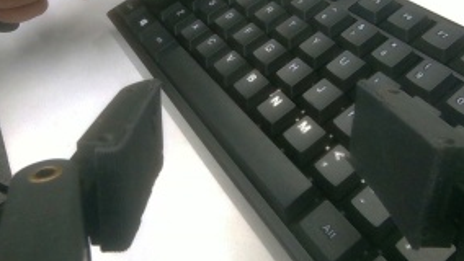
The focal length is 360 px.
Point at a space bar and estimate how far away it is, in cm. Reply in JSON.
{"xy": [281, 183], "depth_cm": 14.0}
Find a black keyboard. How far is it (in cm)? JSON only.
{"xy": [260, 39], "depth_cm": 19.1}
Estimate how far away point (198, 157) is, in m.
0.178
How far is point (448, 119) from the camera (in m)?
0.141
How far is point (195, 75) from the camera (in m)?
0.189
